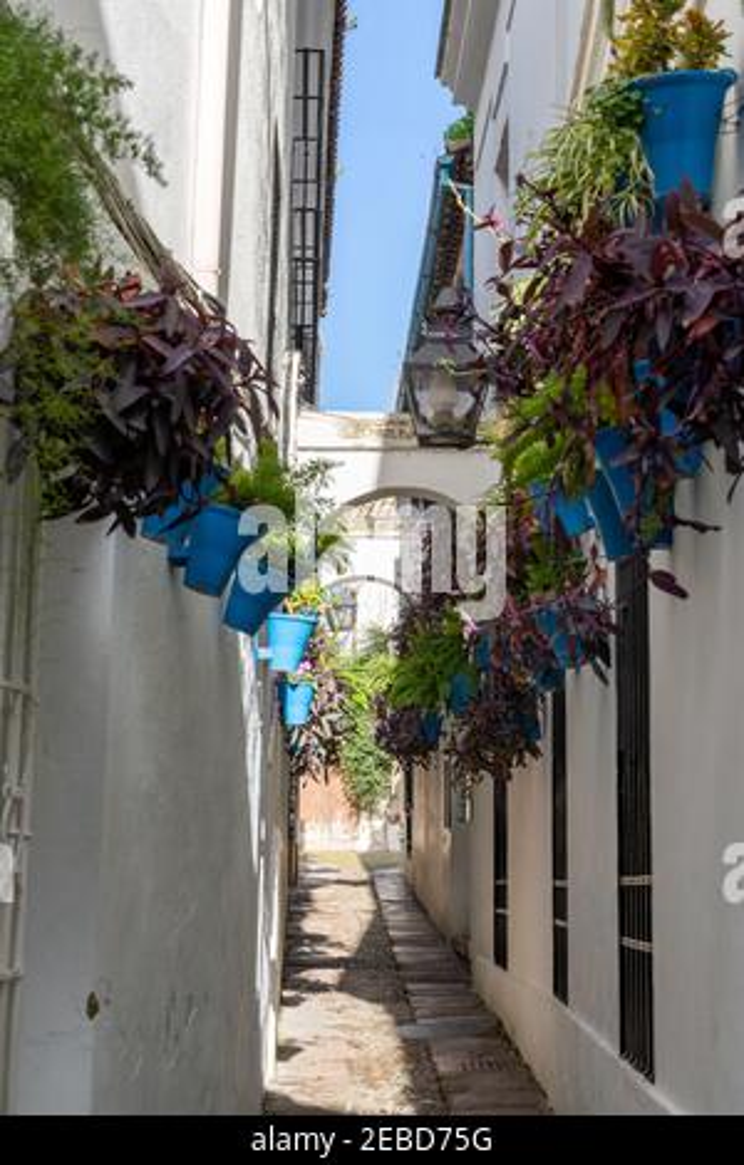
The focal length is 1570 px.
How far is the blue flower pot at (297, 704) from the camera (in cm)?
1115.6
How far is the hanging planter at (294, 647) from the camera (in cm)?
780.1
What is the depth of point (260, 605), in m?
5.50
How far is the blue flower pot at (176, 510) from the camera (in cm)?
427.7
